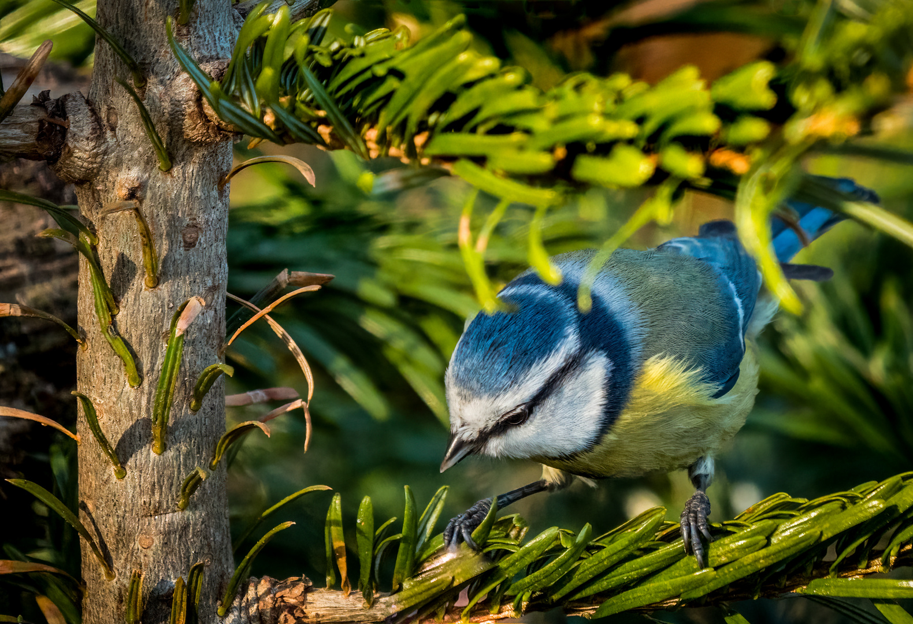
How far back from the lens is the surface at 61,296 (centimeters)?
About 13 cm.

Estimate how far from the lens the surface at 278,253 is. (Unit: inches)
Looks like 6 in.

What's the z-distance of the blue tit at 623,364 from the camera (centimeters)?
Its depth is about 16 cm.

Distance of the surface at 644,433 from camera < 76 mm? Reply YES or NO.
NO

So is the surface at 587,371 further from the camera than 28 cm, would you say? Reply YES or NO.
NO

